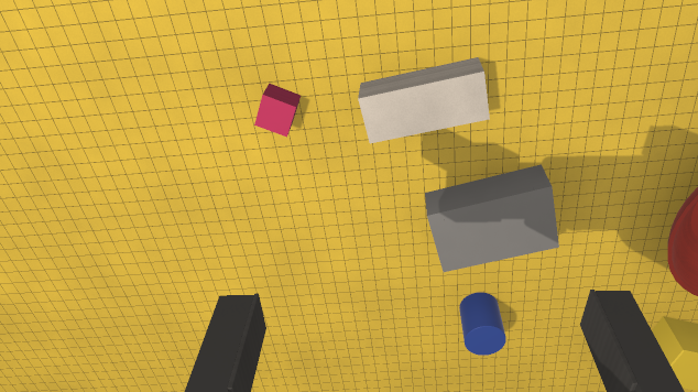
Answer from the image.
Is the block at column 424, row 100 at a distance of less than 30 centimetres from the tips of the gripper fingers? yes
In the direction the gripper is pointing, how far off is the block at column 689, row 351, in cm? 15.7
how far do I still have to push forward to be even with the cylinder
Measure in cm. 16.2
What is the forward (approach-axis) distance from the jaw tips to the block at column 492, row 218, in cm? 17.2
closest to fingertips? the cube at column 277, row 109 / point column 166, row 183 cube at column 277, row 109
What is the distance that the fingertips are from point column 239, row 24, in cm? 23.4
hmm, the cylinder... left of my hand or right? right
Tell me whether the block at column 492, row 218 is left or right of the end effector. right
